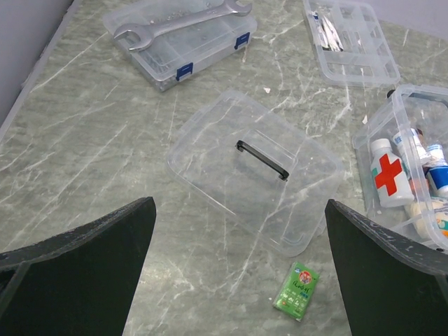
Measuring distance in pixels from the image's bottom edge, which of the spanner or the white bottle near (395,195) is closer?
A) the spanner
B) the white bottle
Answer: B) the white bottle
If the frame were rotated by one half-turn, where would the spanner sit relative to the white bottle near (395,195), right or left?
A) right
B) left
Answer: A) right
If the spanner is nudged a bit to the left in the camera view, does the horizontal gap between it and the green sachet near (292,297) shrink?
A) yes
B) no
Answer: B) no
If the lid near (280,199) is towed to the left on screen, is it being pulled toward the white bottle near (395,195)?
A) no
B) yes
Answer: A) no
